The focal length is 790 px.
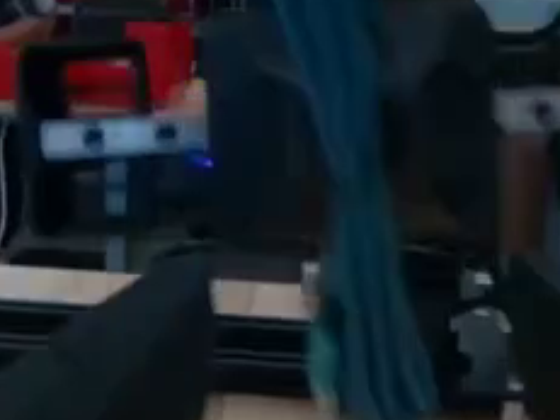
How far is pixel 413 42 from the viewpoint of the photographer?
0.183 meters

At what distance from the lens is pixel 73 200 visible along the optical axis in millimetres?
232

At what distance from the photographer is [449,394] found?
1.511 ft

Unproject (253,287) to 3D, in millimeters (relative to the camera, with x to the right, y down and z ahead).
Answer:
(-21, 61, 635)

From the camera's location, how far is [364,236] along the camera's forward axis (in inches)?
6.19

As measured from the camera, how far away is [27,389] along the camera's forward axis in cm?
6.8

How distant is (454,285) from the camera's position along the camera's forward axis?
18.76 inches

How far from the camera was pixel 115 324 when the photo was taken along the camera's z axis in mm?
81

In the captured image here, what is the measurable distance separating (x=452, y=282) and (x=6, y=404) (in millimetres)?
429

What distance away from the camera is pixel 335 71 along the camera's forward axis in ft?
0.471

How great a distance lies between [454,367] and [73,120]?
31.8 cm

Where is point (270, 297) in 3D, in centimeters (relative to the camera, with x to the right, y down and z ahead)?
(-0.7, 6.7, 61.5)

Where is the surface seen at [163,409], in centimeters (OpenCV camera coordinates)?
(-1.1, 1.9, 7.9)

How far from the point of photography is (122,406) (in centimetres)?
6.7
